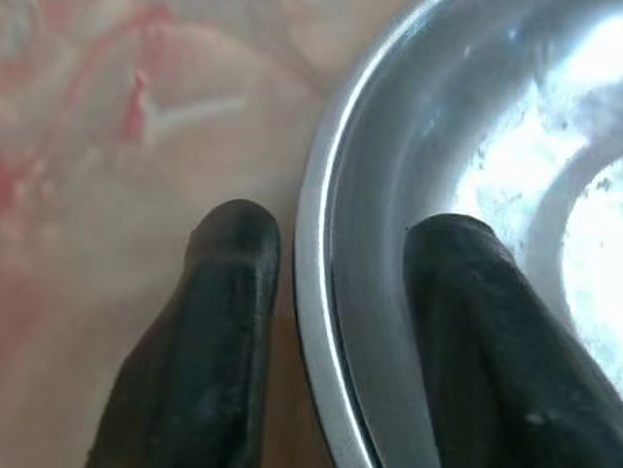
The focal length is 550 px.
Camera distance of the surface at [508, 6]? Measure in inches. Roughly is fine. 5
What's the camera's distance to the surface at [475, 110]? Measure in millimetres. 140
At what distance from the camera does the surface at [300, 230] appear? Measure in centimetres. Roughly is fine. 10
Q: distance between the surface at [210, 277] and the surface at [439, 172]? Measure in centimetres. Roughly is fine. 8
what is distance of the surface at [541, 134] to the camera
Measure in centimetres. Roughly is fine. 14
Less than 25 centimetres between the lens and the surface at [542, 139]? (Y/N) Y
